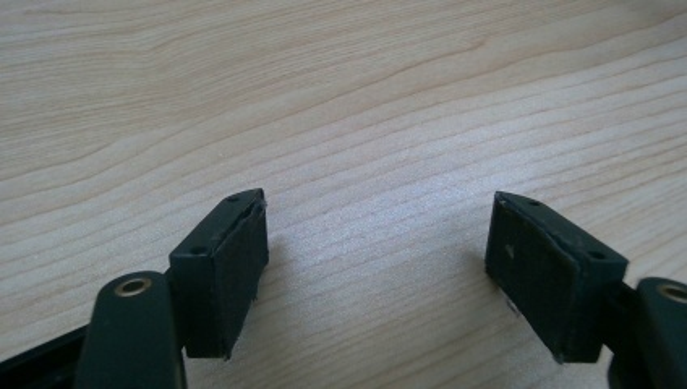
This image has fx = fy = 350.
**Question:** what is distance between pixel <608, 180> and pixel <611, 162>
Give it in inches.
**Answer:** 0.3 inches

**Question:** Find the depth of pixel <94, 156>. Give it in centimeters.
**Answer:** 12.4 centimeters

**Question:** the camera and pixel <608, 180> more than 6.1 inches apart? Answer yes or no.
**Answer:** No

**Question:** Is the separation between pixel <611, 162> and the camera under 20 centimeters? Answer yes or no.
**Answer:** Yes

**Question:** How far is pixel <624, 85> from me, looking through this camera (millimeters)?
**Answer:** 143 millimeters

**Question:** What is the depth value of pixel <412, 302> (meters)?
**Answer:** 0.100 meters

